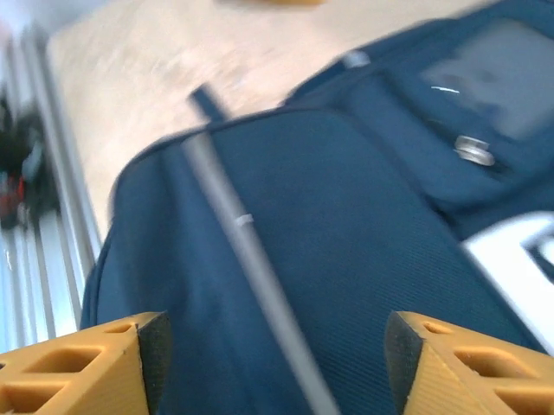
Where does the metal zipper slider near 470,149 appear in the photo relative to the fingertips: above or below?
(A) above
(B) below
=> A
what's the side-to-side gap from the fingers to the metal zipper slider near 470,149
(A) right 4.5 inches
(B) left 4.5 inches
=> A
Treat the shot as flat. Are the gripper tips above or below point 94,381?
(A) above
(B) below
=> A
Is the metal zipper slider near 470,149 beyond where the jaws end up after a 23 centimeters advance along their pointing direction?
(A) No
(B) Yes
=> A
